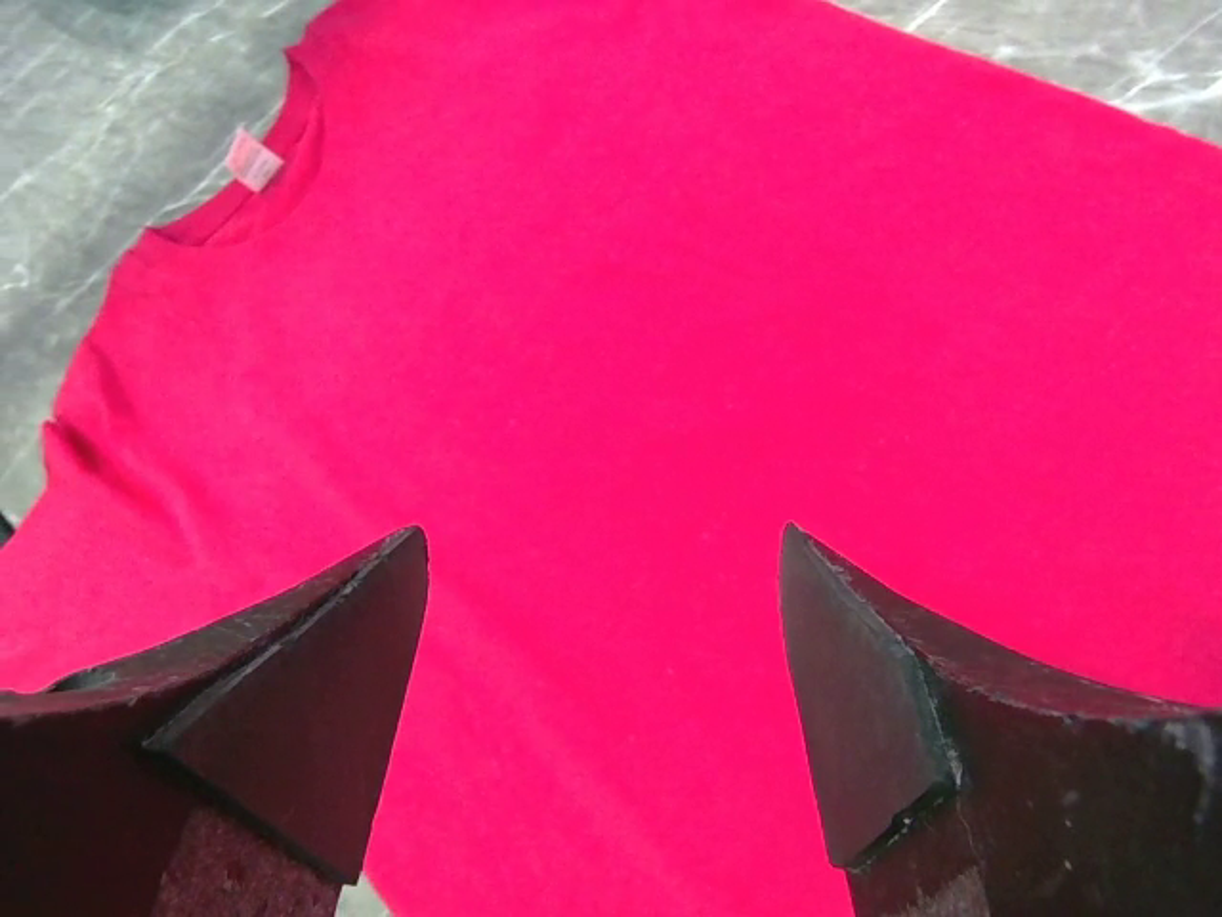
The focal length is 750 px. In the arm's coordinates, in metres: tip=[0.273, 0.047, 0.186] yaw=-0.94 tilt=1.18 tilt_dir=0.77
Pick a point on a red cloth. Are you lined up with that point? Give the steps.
Red cloth: pixel (604, 291)
Spot straight below the gripper: (751, 610)
Offset right in the picture ≈ -0.065 m
Offset up in the picture ≈ 0.154 m
Picture right, in the arm's axes = (cos(yaw), sin(yaw)) = (cos(-0.94), sin(-0.94)) = (0.590, -0.808)
Picture up, in the arm's axes = (-sin(yaw), cos(yaw)) = (0.808, 0.590)
Move = offset right * picture right + offset up * picture up = -0.065 * (0.590, -0.808) + 0.154 * (0.808, 0.590) = (0.086, 0.143) m
Target = tip + move = (0.273, 0.047) + (0.086, 0.143) = (0.359, 0.190) m
Length of the move = sqrt(0.086^2 + 0.143^2) = 0.167 m
Lined up (within 0.02 m)? 0.167 >= 0.02, so no
